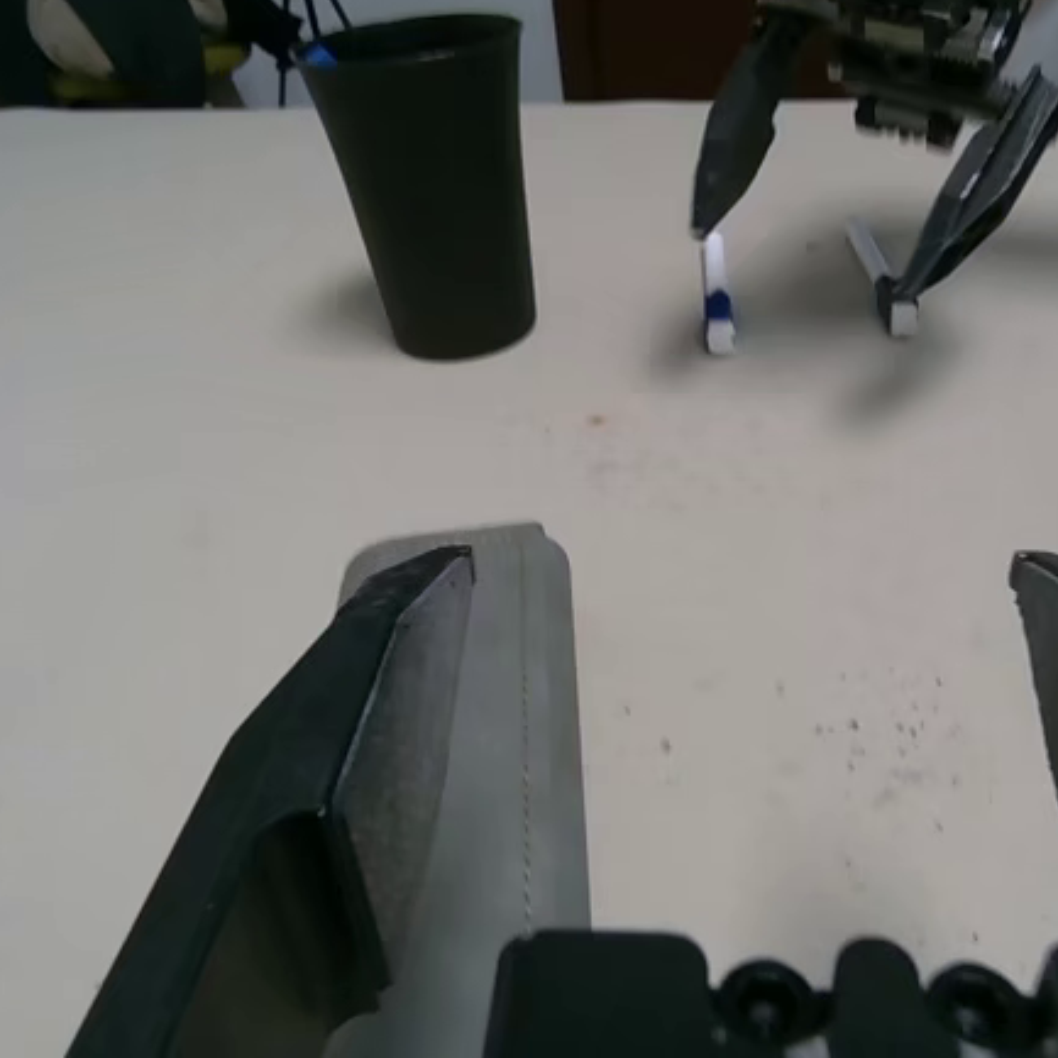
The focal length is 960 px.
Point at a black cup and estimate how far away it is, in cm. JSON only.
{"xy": [419, 94], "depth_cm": 31.0}
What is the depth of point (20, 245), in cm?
53.4
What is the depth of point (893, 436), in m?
0.31
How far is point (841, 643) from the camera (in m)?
0.24
